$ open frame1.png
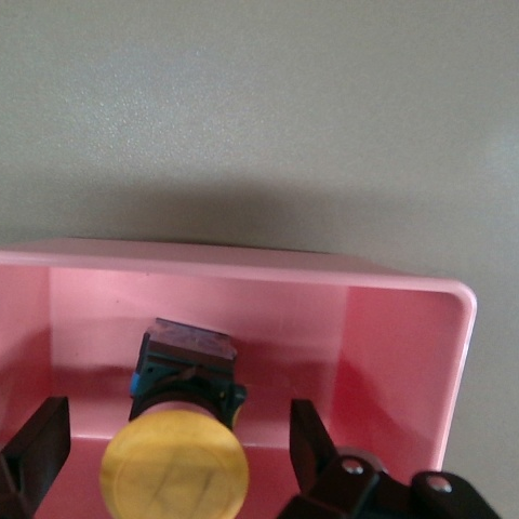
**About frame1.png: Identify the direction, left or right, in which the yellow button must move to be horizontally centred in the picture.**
right

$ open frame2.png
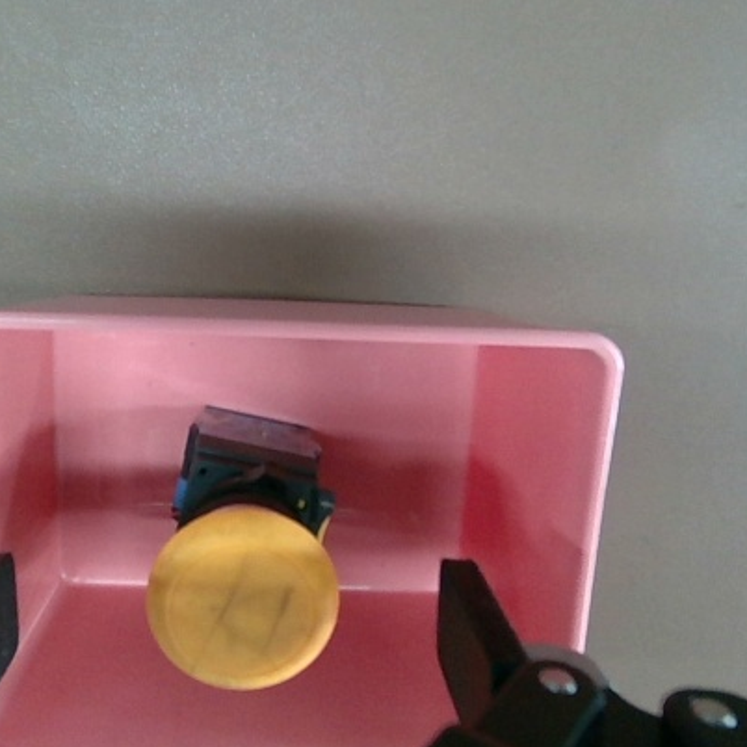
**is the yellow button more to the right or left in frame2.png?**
left

